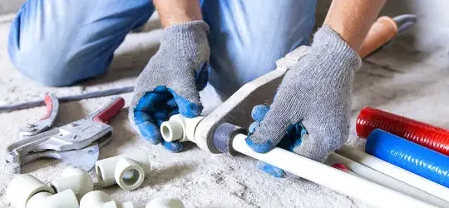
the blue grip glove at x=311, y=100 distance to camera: 1.117 m
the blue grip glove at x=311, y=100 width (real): 0.101 m
